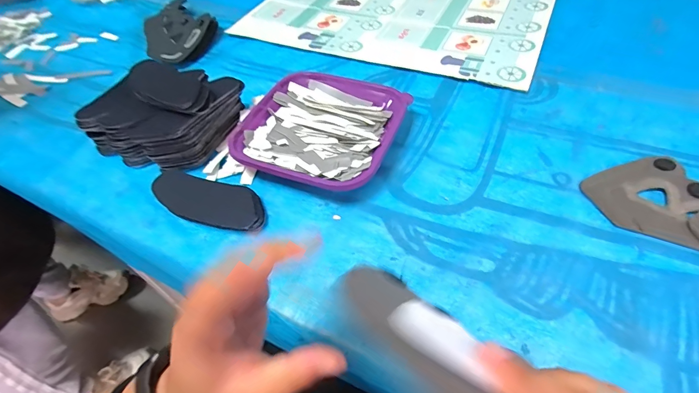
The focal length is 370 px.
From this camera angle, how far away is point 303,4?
2.585 ft

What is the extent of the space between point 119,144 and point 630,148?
24.66 inches

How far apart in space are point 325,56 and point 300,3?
0.232 metres

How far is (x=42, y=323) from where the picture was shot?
759 millimetres

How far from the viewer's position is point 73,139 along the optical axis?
20.81 inches

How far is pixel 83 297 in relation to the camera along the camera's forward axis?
1.177m

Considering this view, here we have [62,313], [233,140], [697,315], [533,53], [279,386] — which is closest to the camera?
[279,386]

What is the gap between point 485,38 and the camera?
2.063 feet

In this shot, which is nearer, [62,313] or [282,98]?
[282,98]

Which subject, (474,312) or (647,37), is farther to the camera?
(647,37)

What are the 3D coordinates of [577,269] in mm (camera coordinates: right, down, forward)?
(215, 69, 347)

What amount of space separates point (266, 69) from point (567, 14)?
0.547 metres

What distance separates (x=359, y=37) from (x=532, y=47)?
0.293 metres

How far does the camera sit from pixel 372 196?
0.420 meters

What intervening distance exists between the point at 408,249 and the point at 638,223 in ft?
0.773

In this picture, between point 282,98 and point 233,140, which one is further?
point 282,98

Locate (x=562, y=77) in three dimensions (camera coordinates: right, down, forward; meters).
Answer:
(0.316, -0.178, 0.546)

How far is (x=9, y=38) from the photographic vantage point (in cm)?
80.1

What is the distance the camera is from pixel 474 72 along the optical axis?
560 millimetres

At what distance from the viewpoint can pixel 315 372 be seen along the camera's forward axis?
0.175 m

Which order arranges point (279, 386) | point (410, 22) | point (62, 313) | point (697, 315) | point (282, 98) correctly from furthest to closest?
point (62, 313) > point (410, 22) > point (282, 98) > point (697, 315) > point (279, 386)

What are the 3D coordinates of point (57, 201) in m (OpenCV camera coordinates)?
(-0.363, 0.006, 0.456)

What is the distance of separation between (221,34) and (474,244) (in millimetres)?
643
